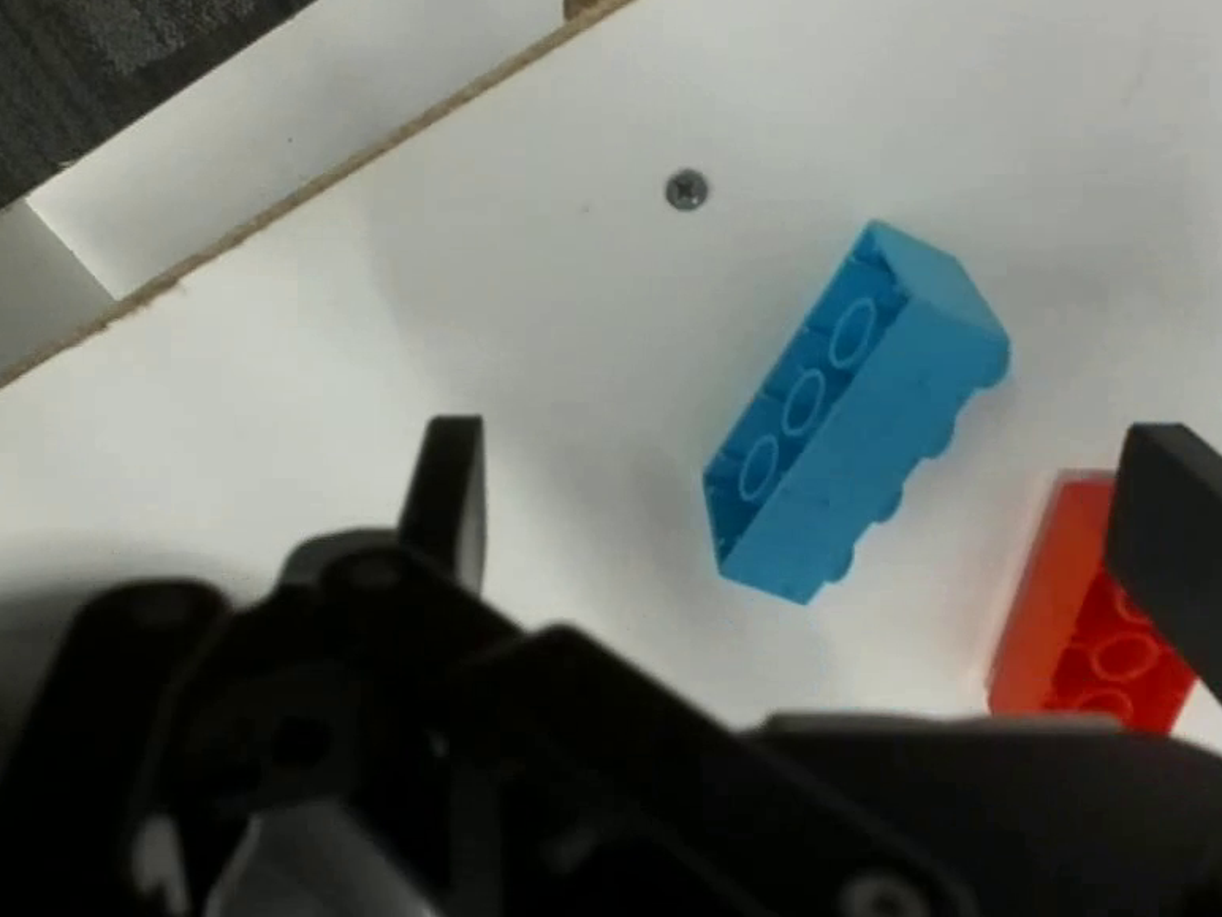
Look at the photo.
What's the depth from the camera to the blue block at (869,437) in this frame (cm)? 19.8cm
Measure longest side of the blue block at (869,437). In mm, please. 70mm
